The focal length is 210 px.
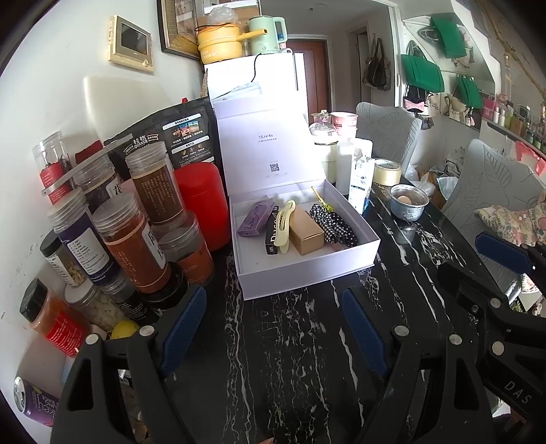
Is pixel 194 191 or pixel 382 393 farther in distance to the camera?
pixel 194 191

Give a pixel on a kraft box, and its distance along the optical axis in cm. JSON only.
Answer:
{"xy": [305, 227], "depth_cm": 36.1}

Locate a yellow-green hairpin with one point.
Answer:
(322, 201)

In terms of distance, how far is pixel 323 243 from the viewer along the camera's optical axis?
376 millimetres

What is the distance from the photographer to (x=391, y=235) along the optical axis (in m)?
0.379

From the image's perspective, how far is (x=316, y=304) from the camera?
0.289 m

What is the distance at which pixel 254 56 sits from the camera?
0.771 meters

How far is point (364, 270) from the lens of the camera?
1.061ft

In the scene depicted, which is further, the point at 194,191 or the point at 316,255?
the point at 316,255

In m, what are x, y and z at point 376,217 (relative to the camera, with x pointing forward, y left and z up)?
(0.428, -0.234, 0.030)

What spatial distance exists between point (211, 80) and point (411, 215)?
41.76 inches

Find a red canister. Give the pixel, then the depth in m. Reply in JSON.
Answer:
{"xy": [201, 201], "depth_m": 0.329}

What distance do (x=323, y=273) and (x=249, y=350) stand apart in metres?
0.157

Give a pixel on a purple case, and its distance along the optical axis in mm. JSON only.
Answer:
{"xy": [256, 218], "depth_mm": 405}

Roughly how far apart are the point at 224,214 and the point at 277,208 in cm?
11.8

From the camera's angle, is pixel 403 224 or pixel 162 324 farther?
pixel 403 224

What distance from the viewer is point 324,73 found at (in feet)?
9.763

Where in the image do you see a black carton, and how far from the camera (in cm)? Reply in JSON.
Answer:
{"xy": [272, 235], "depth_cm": 37.1}

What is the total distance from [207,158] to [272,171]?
0.145 metres

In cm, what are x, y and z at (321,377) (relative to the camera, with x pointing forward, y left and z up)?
(20.4, -6.0, -17.8)

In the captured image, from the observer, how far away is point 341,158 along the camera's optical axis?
455 mm

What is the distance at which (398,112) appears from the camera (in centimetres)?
64.8

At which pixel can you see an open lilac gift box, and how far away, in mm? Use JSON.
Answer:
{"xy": [307, 273], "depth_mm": 299}
